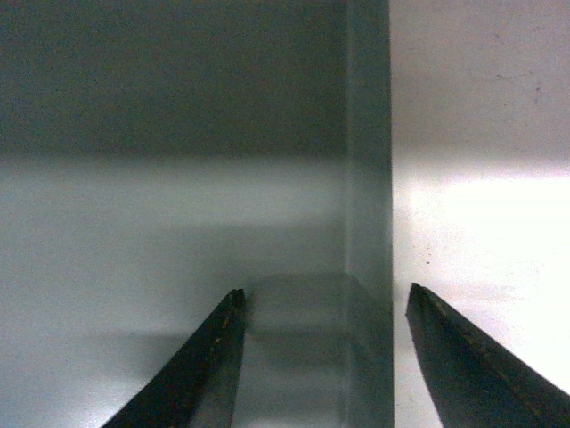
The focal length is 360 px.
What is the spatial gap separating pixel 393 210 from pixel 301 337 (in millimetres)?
45

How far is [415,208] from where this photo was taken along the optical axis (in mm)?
106

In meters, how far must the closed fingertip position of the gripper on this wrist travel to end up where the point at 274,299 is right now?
0.01

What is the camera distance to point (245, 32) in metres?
0.11

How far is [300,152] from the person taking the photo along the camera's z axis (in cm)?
10.7

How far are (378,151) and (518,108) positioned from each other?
0.05 m

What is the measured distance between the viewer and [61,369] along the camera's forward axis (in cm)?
10.2

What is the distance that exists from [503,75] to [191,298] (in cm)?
11.9

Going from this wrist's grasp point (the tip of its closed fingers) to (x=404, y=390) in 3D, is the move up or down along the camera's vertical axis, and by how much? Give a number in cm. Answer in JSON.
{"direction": "down", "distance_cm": 2.8}

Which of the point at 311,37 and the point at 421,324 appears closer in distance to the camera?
the point at 421,324

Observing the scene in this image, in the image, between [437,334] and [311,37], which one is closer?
[437,334]

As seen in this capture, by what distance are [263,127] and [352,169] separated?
0.098ft

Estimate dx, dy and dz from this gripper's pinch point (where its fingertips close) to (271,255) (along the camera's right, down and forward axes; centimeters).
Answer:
(-1.5, -1.2, 0.3)

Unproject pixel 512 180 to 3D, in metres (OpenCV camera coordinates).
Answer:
(0.067, -0.012, 0.109)

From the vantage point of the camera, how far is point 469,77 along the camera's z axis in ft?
0.37

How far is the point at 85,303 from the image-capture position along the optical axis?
0.10m

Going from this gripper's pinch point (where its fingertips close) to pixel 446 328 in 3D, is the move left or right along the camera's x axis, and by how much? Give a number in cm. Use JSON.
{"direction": "right", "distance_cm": 2.6}

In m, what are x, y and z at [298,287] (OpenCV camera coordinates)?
(0.002, 0.020, 0.103)

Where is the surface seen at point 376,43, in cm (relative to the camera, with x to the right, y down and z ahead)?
(2.6, -5.5, 11.2)

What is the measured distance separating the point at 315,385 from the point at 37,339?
81mm

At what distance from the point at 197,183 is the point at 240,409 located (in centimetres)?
6.7

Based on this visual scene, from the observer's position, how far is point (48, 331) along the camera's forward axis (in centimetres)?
10.1

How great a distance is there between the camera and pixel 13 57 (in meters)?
0.11

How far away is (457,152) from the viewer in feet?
0.36

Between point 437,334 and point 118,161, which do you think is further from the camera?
point 118,161
